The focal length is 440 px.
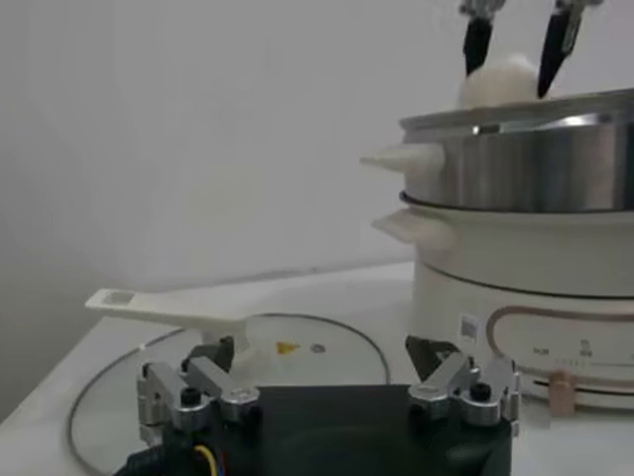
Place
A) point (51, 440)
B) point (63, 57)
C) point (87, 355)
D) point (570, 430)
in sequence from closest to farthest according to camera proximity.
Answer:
1. point (570, 430)
2. point (51, 440)
3. point (87, 355)
4. point (63, 57)

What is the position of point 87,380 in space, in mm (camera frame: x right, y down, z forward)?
(-233, 145, 430)

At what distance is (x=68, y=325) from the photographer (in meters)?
0.706

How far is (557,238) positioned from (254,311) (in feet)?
1.268

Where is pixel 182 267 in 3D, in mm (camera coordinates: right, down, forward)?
(-221, 49, 710)

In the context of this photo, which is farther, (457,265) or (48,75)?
(48,75)

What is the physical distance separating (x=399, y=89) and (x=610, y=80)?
36.0 centimetres

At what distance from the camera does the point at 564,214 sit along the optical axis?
0.278 m

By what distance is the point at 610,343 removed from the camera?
0.943ft

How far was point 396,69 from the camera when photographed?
0.690 m

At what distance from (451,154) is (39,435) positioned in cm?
39.7

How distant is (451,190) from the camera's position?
1.102ft

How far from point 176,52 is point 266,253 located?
336 millimetres

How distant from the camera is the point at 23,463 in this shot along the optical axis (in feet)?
1.025

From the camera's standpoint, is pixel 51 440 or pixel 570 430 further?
pixel 51 440

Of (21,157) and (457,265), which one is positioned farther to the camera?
(21,157)

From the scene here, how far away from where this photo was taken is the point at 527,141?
0.936ft

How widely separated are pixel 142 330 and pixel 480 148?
45.0 cm

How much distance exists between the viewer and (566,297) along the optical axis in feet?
0.974

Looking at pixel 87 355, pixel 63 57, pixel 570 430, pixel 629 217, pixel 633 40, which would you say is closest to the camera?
pixel 629 217

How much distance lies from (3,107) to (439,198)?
64.6cm

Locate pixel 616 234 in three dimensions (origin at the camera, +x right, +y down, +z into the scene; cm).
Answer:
(18.5, -0.2, 27.5)

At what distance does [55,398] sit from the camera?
403mm
